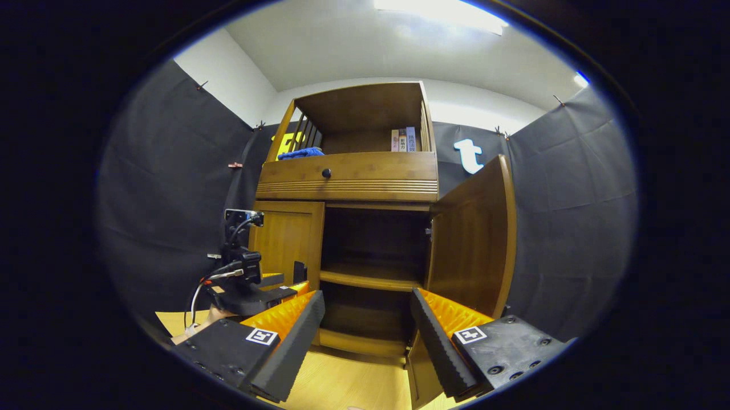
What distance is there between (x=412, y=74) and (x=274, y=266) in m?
2.340

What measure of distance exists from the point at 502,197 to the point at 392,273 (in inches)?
19.46

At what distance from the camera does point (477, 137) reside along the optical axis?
95.7 cm

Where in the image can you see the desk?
(336,387)

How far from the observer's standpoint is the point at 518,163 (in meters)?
0.788

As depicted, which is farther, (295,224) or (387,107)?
(387,107)

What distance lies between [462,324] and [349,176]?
1.477 ft

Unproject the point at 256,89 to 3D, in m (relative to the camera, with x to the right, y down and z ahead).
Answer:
(-1.293, -1.603, 1.402)

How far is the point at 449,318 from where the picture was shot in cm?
8.5

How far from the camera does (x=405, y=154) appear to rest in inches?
17.91

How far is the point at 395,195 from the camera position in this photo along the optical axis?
0.433m

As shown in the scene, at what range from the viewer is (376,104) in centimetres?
72.8

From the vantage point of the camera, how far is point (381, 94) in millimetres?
658

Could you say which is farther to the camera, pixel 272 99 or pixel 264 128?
pixel 272 99

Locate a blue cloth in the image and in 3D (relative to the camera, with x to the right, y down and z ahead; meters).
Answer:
(300, 152), at (-0.234, -0.228, 0.598)

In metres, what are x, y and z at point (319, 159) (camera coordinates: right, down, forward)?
(-0.140, -0.168, 0.518)

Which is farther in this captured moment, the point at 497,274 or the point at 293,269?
the point at 293,269

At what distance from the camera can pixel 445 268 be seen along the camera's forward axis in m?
0.268

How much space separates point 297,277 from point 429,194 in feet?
1.320
